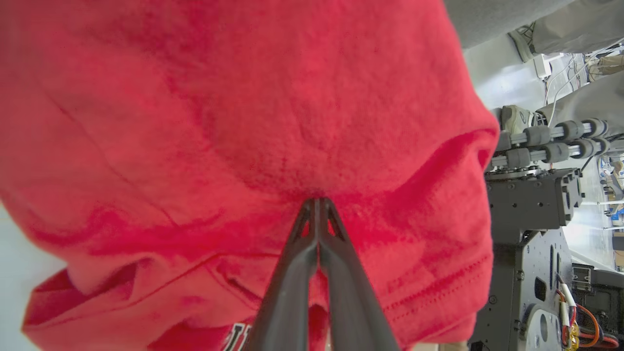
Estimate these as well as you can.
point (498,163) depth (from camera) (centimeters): 23.4
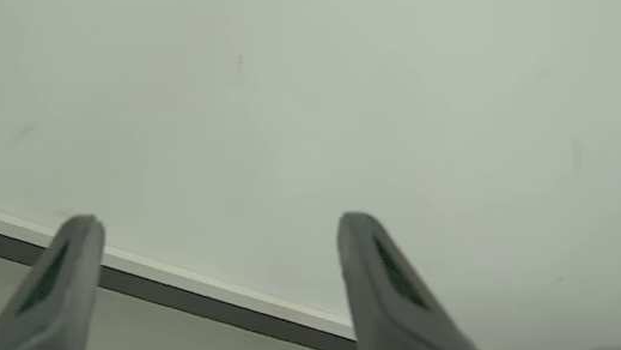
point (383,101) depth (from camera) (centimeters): 69.1
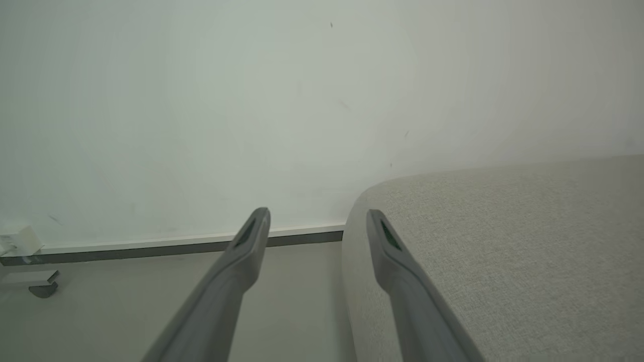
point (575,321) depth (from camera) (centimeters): 18.1
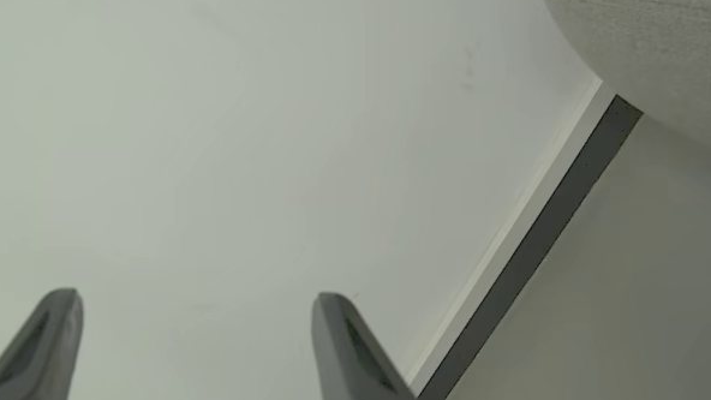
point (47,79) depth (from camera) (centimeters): 55.2
